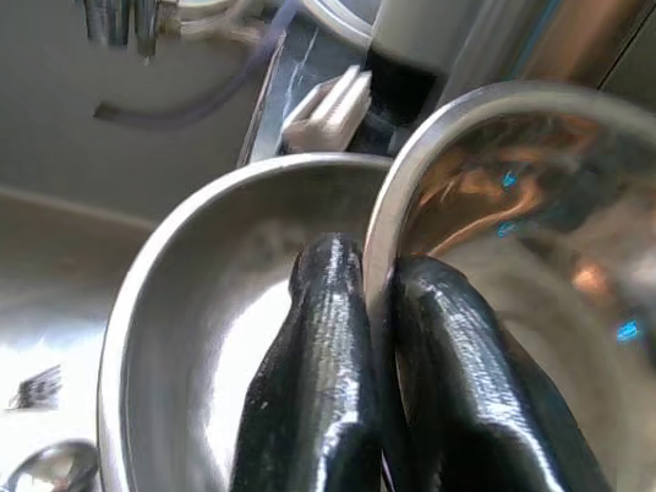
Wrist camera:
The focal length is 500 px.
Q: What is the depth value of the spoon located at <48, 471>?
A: approx. 344 mm
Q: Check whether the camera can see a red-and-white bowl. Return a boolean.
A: false
